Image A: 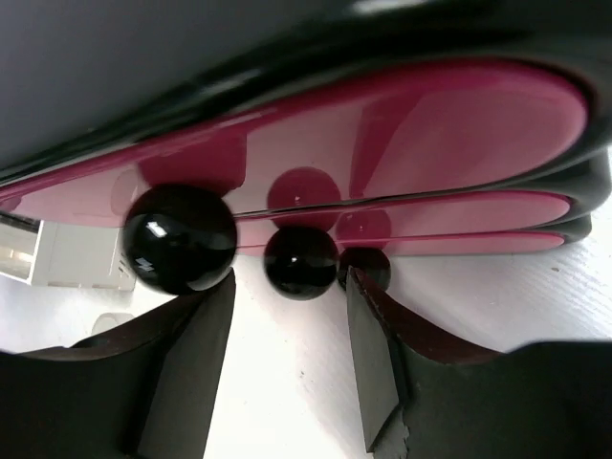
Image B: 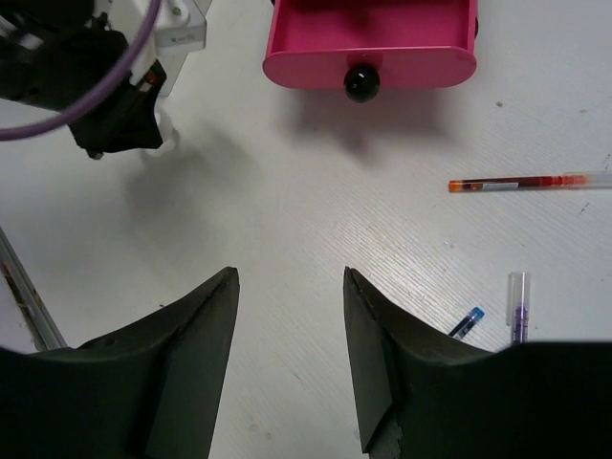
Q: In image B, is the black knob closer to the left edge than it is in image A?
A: no
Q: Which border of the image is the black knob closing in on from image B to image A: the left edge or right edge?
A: left edge
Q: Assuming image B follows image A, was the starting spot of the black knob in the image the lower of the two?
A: yes
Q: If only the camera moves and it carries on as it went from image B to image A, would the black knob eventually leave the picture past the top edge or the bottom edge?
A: the bottom edge
